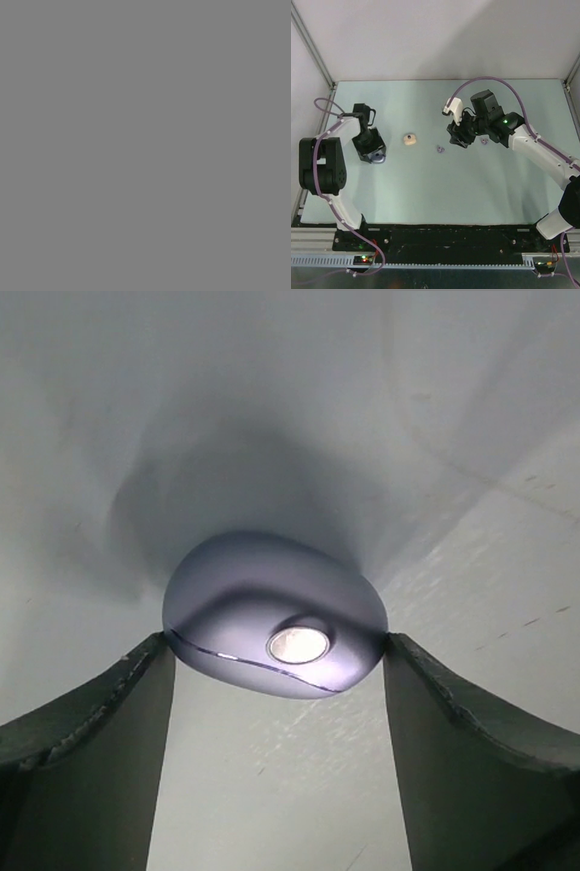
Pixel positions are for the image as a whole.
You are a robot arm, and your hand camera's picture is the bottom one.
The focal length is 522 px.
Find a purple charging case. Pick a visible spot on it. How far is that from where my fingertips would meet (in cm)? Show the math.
Where the fingertips would meet: at (283, 648), depth ≈ 14.9 cm
Purple charging case: at (274, 619), depth ≈ 13.5 cm
Ahead = object depth - fingertip depth = 13.5 - 14.9 = -1.4 cm
Right of the fingertips ≈ -0.2 cm
Down from the fingertips ≈ -0.9 cm
Distance = √(ahead² + right² + down²) = √((-1.4)² + (-0.2)² + (-0.9)²) = 1.7 cm
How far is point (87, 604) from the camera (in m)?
0.155
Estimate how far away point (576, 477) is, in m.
0.140
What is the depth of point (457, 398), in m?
0.121
